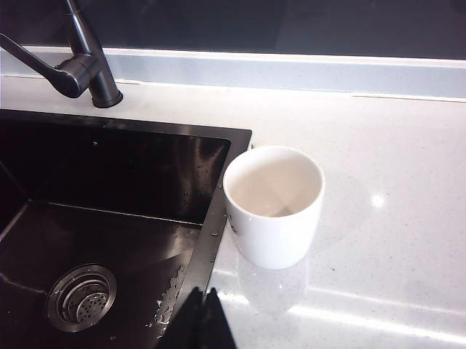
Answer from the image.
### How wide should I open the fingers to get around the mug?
0.080 metres

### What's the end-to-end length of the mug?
0.117 metres

